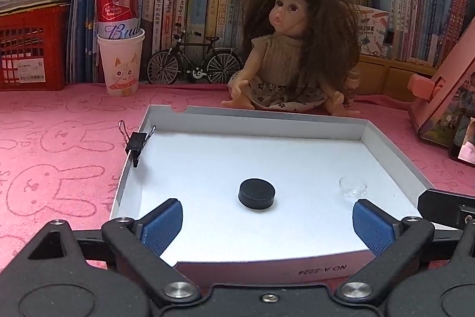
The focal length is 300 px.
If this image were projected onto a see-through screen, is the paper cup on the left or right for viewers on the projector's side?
Left.
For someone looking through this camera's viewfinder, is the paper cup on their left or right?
Left.
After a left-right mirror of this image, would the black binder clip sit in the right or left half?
Right.
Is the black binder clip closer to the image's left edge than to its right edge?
Yes.
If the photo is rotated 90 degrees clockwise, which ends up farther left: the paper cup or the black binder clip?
The black binder clip.
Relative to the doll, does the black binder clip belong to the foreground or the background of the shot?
The foreground.
